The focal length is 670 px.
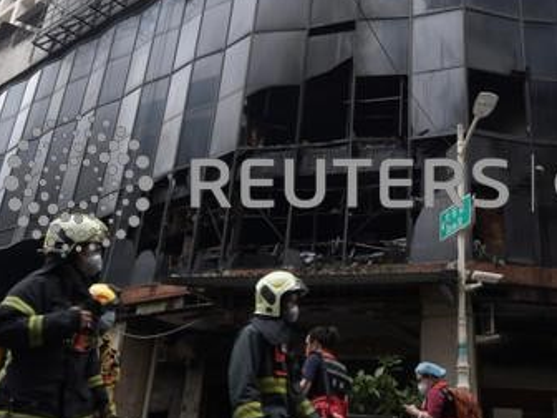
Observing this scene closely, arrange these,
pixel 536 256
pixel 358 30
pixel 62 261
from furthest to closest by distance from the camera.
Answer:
pixel 358 30 > pixel 536 256 > pixel 62 261

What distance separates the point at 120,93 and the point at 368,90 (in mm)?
9045

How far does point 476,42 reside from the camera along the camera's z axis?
51.4ft

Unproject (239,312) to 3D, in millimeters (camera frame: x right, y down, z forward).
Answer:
(-826, 2366, 15905)

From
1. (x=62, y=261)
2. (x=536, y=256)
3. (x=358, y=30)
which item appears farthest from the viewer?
(x=358, y=30)

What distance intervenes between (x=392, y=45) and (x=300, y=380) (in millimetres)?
12290

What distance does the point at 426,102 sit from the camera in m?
15.4

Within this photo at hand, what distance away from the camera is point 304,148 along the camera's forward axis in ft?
53.4

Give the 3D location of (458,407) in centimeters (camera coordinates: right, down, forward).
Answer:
(162, 177, 593)

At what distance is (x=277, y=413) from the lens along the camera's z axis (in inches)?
148

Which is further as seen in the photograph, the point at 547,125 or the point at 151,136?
the point at 151,136

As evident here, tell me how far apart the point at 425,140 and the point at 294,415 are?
11.8m

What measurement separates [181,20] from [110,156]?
4719mm

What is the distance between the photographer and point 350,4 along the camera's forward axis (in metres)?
17.5

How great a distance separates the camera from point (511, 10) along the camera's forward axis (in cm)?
1626

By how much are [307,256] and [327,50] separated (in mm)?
5471

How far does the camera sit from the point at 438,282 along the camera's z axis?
13.4 meters

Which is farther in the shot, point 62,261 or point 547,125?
point 547,125

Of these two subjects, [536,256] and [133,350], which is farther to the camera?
[133,350]

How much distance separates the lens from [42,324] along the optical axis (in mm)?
3531

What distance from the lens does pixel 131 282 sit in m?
18.2

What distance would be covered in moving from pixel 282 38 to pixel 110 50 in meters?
8.65

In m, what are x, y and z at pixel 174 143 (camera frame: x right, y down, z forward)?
(-2.71, -1.79, 18.69)
